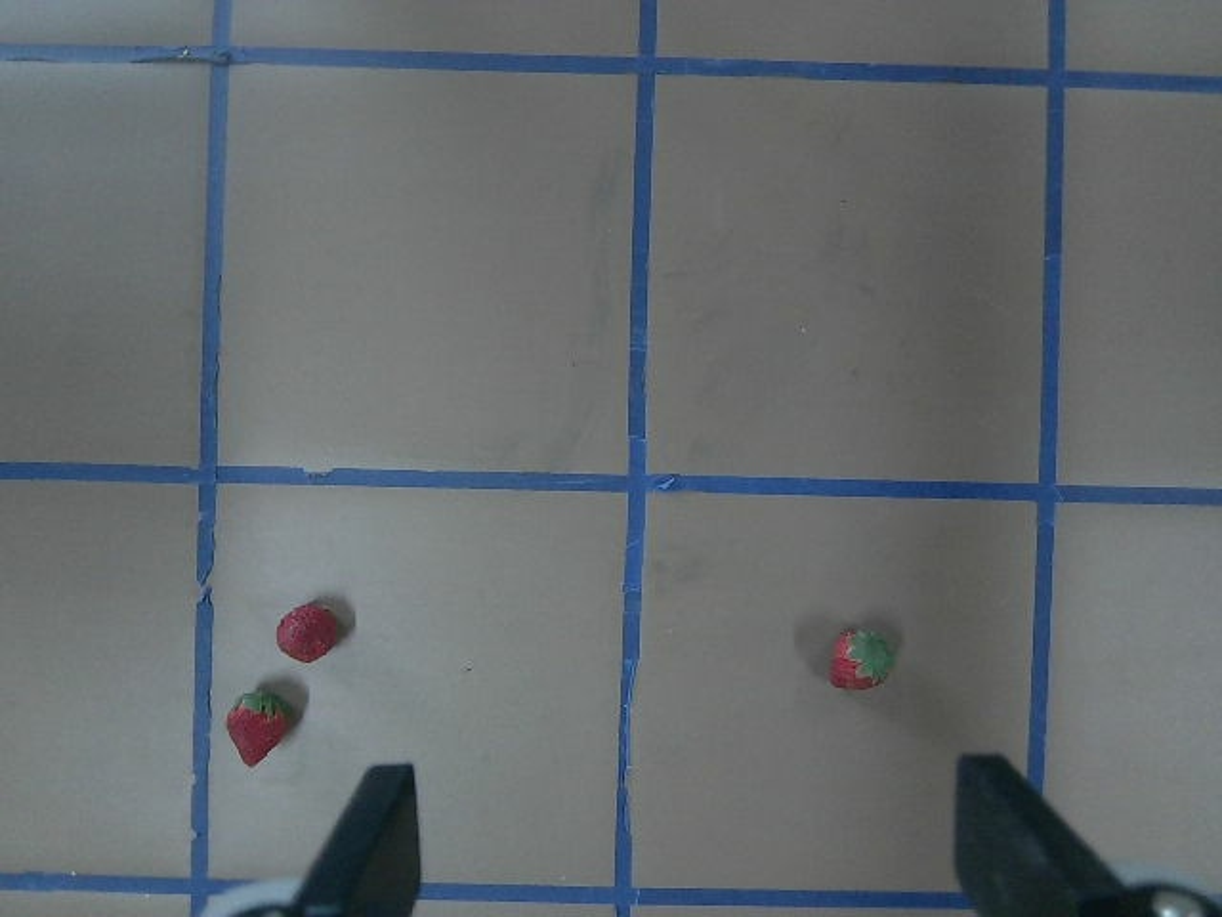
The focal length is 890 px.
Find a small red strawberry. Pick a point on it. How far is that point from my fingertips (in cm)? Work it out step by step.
Where the fingertips would meet: at (680, 781), depth ≈ 16.0 cm
Small red strawberry: at (260, 717), depth ≈ 48.4 cm
Ahead = object depth − fingertip depth = 48.4 − 16.0 = 32.4 cm
Right of the fingertips ≈ -20.5 cm
Down from the fingertips ≈ 8.2 cm
Straight-line distance = √(ahead² + right² + down²) = √(32.4² + (-20.5)² + 8.2²) = 39.2 cm
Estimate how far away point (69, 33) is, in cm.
50.2
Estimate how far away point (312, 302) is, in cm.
50.6
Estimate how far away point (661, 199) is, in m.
0.508
